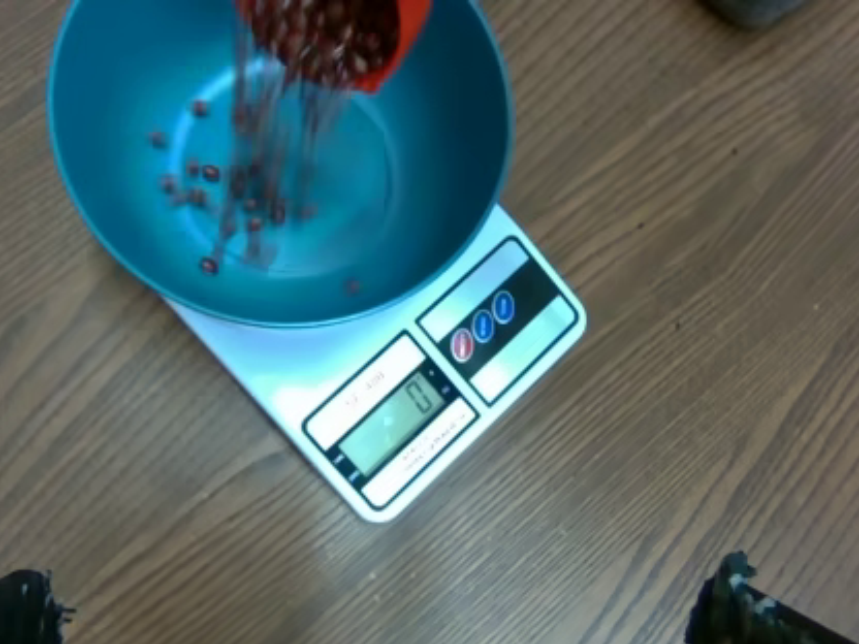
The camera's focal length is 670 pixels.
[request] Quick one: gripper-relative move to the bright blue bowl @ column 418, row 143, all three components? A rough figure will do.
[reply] Right: 0.01 m, up: 0.03 m and forward: 0.25 m
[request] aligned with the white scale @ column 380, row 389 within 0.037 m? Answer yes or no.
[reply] No
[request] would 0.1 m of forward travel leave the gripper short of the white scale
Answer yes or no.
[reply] Yes
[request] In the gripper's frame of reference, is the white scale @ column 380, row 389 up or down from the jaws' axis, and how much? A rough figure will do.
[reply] Down: 0.07 m
